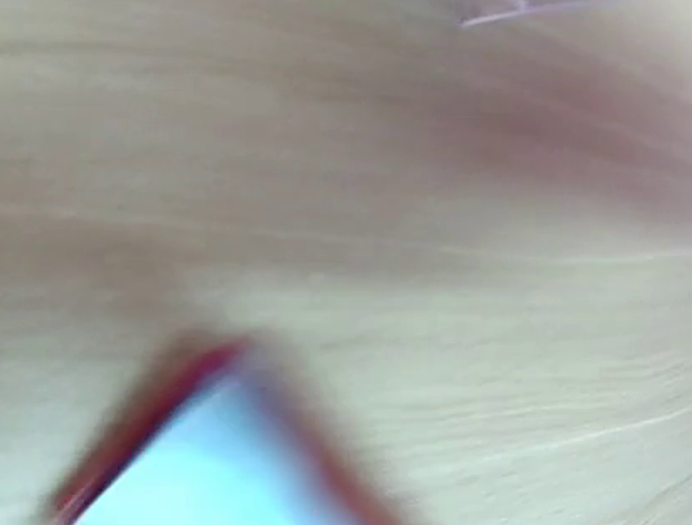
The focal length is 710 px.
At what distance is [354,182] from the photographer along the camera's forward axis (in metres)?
0.234

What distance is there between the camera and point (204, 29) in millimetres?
204

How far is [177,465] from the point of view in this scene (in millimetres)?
191

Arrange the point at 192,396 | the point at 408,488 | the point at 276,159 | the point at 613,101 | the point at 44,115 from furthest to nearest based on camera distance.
1. the point at 613,101
2. the point at 408,488
3. the point at 276,159
4. the point at 192,396
5. the point at 44,115

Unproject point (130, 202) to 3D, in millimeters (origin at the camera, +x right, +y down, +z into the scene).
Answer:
(-58, -16, 187)

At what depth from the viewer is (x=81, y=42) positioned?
7.09 inches

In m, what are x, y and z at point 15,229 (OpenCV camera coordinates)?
(-0.084, -0.009, 0.168)

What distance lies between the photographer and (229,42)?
20.9 centimetres

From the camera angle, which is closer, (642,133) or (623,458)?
(623,458)

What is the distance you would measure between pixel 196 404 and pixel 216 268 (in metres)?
0.039

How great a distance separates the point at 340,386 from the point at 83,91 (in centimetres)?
12.0

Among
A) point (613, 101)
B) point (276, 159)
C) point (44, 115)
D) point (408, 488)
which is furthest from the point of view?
point (613, 101)

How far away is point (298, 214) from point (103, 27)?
0.269 ft

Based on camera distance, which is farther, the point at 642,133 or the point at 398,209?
the point at 642,133

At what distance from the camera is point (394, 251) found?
0.797 feet

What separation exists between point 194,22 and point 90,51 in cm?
3.5

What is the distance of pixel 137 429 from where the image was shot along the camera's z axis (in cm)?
18.4

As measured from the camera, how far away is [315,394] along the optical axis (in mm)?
220

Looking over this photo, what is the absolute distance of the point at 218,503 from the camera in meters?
0.197

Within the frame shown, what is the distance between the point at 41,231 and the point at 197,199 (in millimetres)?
47

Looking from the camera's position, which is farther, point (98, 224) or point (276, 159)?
point (276, 159)

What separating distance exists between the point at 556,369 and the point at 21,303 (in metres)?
0.218

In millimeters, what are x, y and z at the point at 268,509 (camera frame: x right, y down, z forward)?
(-23, 75, 207)
